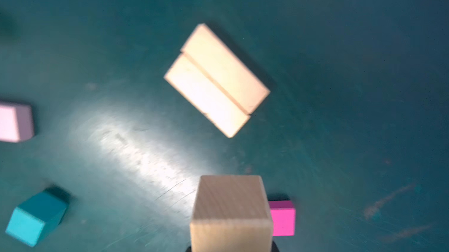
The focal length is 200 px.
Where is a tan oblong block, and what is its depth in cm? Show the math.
Pixel: (231, 221)
Endpoints: (192, 250), (270, 250)
Span in pixels = 270 - 192 = 78 px
True span ~ 3.0 cm
Depth = focal length * true span / span in pixels = 200 * 3.0 / 78 = 7.7 cm
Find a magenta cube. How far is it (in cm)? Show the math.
Pixel: (283, 210)
Endpoints: (281, 200), (283, 235)
Span in pixels = sqrt((283 - 281)**2 + (235 - 200)**2) = 35 px
True span ~ 3.3 cm
Depth = focal length * true span / span in pixels = 200 * 3.3 / 35 = 18.9 cm
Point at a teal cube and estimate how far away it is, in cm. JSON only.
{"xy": [37, 216], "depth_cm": 19.0}
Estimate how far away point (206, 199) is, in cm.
8.0
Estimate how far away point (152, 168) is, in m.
0.203
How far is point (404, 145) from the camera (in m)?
0.189
